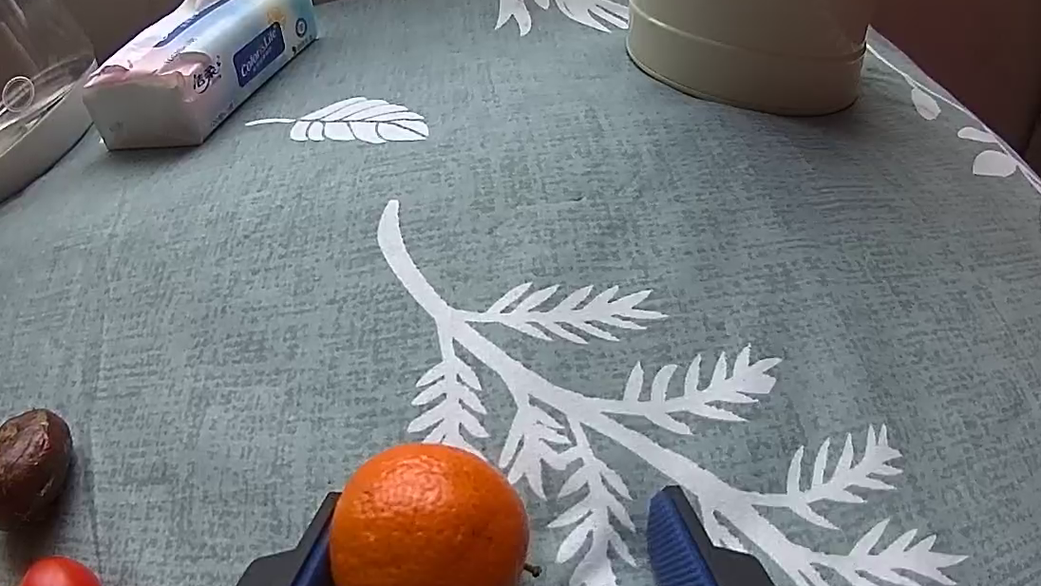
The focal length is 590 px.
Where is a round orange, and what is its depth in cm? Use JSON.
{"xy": [426, 531], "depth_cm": 8.9}
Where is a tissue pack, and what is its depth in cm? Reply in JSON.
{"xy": [200, 60], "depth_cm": 24.0}
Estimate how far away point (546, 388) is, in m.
0.143
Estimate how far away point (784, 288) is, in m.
0.157
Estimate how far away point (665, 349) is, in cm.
14.8
